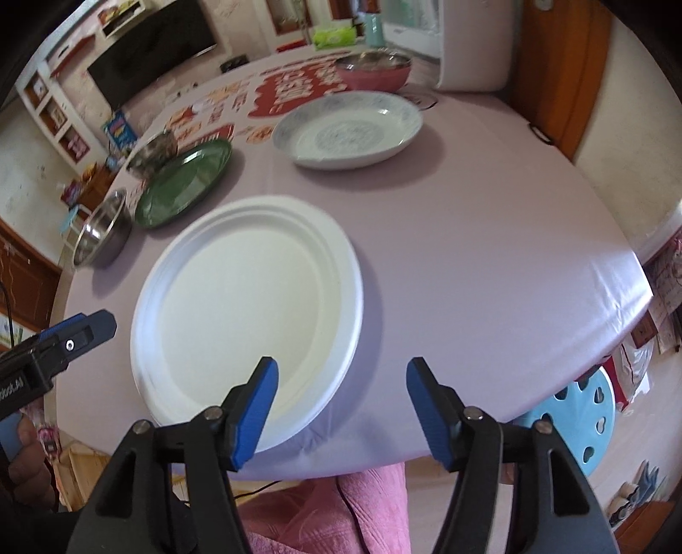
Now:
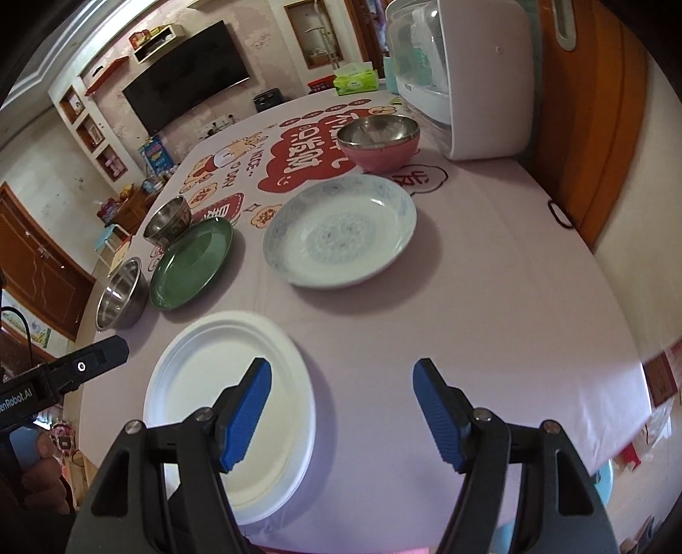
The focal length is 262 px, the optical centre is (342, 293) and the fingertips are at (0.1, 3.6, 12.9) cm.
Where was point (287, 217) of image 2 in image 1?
[291, 125]
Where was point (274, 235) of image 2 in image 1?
[280, 138]
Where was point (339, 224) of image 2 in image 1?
[345, 128]
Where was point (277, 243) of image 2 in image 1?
[284, 144]
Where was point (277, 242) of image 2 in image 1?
[284, 143]
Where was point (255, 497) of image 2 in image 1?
[292, 398]
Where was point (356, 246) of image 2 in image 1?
[365, 141]
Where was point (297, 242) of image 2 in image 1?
[304, 142]
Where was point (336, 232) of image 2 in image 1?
[342, 133]
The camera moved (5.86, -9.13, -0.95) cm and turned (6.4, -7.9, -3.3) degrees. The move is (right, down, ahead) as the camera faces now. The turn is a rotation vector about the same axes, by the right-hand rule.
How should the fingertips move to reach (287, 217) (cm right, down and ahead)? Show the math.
Match in image 1: (291, 125)
Lens distortion: too large to triangulate
Depth ~ 32.6 cm
Right of the camera ~ -7.1 cm
Down from the camera ~ -10.0 cm
From the fingertips = (right, down, depth) - fingertips = (-7.1, -10.0, 32.6) - (0.1, 3.6, 12.9) = (-7.2, -13.6, 19.7) cm
Would closing now pinch that exact spot? no
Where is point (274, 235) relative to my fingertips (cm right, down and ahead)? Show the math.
Match in image 1: (280, 138)
Lens distortion: too large to triangulate
Depth ~ 31.1 cm
Right of the camera ~ -8.4 cm
Down from the camera ~ -7.3 cm
From the fingertips = (right, down, depth) - fingertips = (-8.4, -7.3, 31.1) - (0.1, 3.6, 12.9) = (-8.5, -10.9, 18.2) cm
Would closing now pinch that exact spot? no
